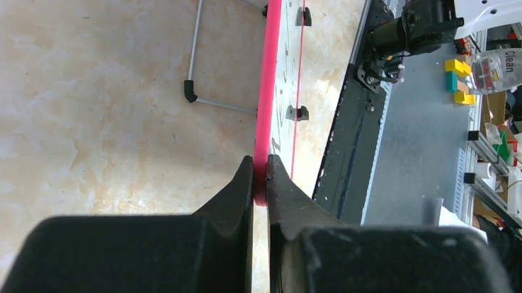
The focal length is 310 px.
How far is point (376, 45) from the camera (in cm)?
56.2
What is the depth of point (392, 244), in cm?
3.1
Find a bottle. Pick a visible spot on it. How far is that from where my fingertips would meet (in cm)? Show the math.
Where the fingertips would meet: pixel (262, 163), depth ≈ 14.9 cm
Bottle: pixel (503, 66), depth ≈ 80.2 cm
Ahead = object depth - fingertip depth = 80.2 - 14.9 = 65.3 cm
Right of the fingertips ≈ 64.1 cm
Down from the fingertips ≈ -17.0 cm
Straight-line distance = √(ahead² + right² + down²) = √(65.3² + 64.1² + (-17.0)²) = 93.1 cm
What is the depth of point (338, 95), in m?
0.518
